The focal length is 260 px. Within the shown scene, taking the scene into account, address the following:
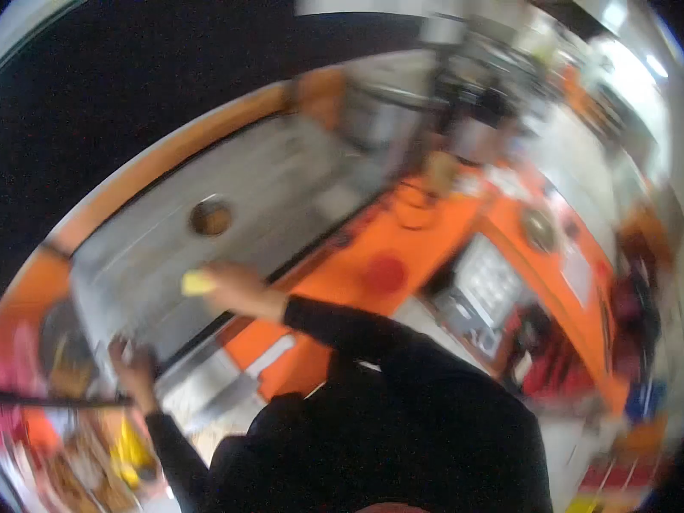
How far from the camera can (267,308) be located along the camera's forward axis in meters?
0.488

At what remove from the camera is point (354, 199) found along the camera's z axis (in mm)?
693

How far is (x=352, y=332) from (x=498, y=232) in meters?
0.757

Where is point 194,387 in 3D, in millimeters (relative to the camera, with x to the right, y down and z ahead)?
(-338, 309, 488)

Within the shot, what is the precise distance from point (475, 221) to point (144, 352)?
3.388 ft

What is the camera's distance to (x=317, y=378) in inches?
22.53

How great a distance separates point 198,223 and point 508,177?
1156 millimetres

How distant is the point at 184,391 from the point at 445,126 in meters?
1.143

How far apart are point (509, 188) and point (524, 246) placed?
25.6 centimetres

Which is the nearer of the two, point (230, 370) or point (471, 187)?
point (230, 370)

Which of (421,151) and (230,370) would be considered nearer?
(230,370)

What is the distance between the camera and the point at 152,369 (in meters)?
0.384

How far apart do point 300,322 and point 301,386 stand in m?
0.265

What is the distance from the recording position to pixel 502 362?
1.443 metres

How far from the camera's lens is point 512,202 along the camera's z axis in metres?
0.894

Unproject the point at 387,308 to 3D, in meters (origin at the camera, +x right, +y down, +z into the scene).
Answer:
(0.123, 0.139, 0.695)

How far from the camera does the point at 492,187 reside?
2.914 feet

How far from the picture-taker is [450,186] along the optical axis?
0.833 meters

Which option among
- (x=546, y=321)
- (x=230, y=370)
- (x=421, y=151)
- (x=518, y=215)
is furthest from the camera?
(x=546, y=321)

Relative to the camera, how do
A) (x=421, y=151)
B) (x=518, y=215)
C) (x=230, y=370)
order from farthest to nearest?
1. (x=518, y=215)
2. (x=421, y=151)
3. (x=230, y=370)

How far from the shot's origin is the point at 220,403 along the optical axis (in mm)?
495

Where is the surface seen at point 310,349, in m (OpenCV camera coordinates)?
(-0.072, 0.219, 0.586)
